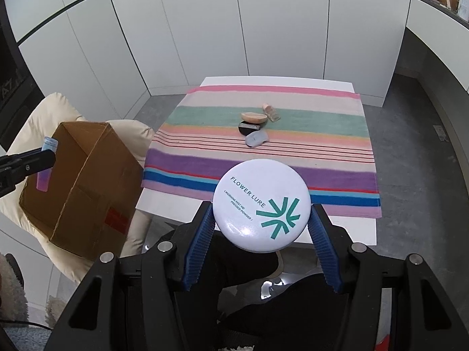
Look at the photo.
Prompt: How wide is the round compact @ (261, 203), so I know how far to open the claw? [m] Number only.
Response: 0.056

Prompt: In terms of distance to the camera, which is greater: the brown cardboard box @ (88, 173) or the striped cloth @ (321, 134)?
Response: striped cloth

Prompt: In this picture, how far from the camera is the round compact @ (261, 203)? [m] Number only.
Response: 0.112

